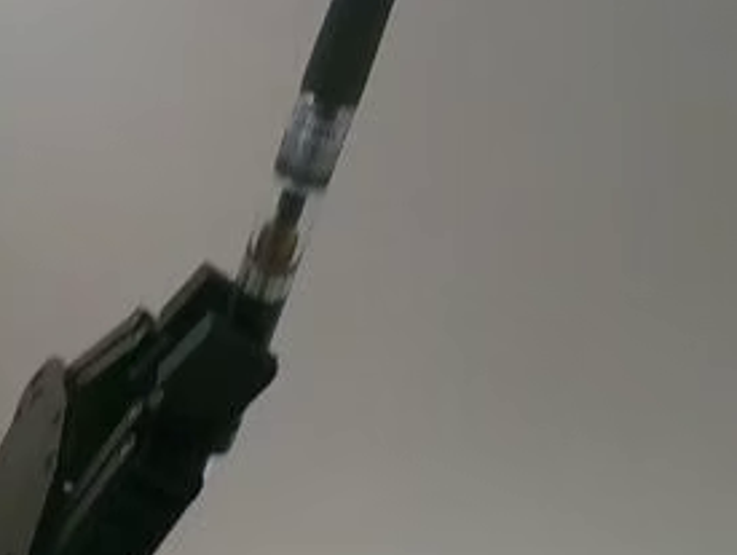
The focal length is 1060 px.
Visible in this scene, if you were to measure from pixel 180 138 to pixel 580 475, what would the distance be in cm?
29.0

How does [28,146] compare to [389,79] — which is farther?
[28,146]

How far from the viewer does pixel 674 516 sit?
49.6 cm

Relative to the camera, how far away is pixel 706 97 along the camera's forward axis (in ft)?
1.313

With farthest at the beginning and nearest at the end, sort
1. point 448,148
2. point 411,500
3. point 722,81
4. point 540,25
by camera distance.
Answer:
point 411,500, point 448,148, point 540,25, point 722,81

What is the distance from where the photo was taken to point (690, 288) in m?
0.439

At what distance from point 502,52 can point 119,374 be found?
0.257 m

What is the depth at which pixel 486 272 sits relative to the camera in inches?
19.92

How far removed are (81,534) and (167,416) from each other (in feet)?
0.099

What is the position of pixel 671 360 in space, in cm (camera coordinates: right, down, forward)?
(13.2, 3.7, 46.0)

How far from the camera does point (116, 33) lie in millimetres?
603

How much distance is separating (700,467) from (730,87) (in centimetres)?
17.6

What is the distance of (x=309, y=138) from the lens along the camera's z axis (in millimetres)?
204

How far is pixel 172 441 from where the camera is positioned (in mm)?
220

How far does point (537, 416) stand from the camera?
52.5cm

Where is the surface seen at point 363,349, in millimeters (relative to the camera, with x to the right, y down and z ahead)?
(-3, 41, 589)

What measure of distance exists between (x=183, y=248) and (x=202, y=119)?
0.097m

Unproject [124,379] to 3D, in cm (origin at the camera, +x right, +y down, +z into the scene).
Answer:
(-5.8, 2.4, 24.9)

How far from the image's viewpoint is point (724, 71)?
391mm

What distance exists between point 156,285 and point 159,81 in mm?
147

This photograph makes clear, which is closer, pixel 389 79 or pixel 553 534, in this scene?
pixel 389 79

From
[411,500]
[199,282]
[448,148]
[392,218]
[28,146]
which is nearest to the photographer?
[199,282]

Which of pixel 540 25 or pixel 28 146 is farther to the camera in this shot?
pixel 28 146
